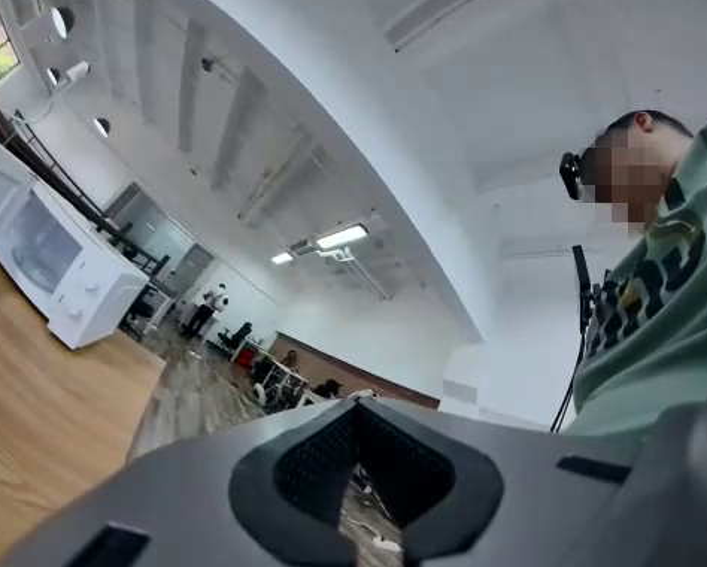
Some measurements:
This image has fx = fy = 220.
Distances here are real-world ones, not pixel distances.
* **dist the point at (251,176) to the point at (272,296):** 130.0 in.
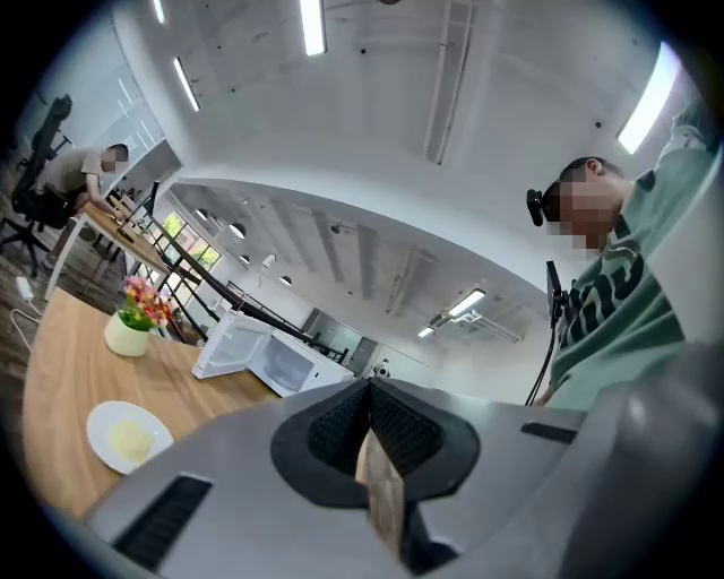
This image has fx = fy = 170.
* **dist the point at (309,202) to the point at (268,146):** 85.7 in.
